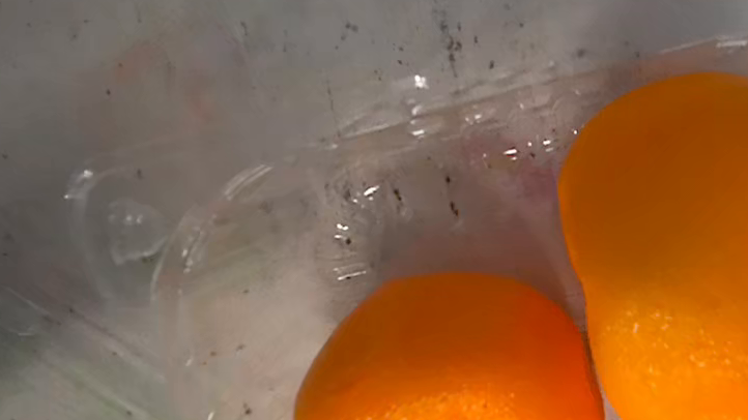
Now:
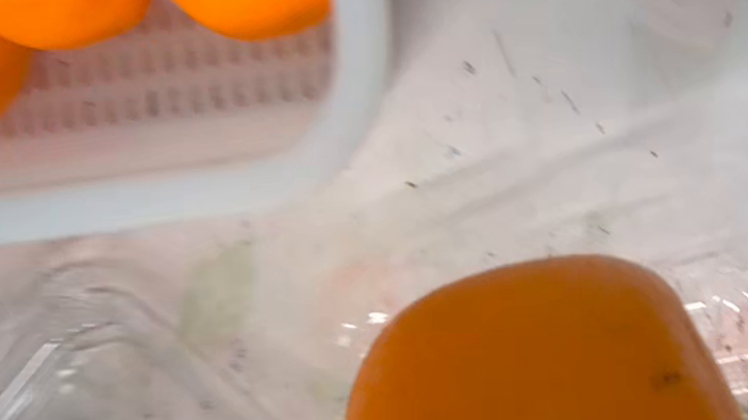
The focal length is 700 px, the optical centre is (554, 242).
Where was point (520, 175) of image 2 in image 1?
out of view
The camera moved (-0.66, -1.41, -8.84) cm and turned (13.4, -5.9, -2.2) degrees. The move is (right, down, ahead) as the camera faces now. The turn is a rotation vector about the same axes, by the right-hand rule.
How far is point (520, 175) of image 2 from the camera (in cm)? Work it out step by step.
Match in image 1: out of view, so can't triangulate
Depth by eye ≈ 28.1 cm
